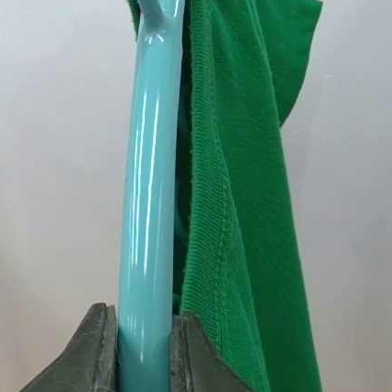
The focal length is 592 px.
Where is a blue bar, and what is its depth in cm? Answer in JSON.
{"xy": [150, 140], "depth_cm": 13.4}
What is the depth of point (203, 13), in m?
0.164
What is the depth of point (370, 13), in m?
0.487
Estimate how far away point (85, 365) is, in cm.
10.6
